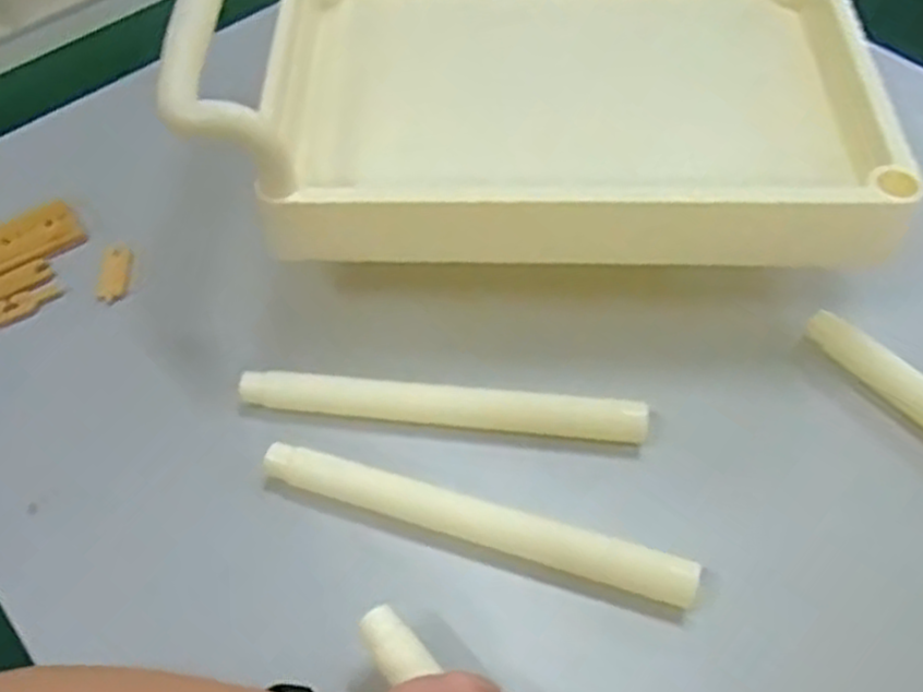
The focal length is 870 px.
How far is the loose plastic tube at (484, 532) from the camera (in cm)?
61.7
